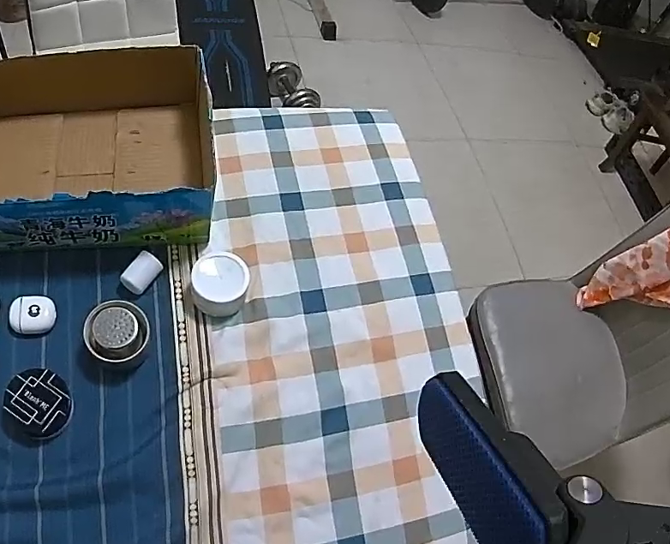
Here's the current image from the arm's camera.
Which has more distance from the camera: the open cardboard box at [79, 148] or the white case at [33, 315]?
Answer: the open cardboard box
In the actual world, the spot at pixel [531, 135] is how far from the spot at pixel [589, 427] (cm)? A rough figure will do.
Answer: roughly 140 centimeters
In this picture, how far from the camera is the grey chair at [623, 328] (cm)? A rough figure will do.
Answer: roughly 105 centimeters
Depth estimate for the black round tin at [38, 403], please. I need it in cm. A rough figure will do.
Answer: roughly 47 centimeters
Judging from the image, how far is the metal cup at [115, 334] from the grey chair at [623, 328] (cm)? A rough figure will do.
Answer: roughly 103 centimeters
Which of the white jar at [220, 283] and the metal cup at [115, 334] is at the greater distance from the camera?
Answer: the white jar
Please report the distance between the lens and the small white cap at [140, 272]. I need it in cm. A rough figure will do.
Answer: roughly 57 centimeters
